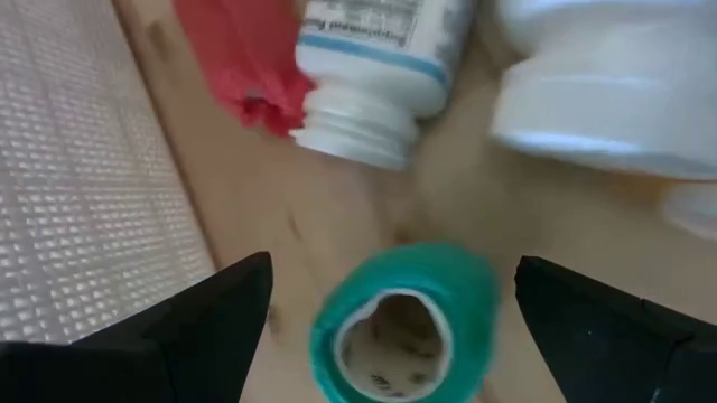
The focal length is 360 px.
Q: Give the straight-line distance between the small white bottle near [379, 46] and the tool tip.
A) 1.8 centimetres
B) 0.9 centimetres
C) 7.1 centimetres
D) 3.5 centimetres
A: C
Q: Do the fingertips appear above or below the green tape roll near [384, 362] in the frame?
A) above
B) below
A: A
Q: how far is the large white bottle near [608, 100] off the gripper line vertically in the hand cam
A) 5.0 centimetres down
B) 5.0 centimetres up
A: B
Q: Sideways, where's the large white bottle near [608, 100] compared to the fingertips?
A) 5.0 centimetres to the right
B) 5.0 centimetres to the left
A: A
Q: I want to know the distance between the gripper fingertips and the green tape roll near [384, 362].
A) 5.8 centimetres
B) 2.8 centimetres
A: B
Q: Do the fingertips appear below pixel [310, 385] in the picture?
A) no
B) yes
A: A
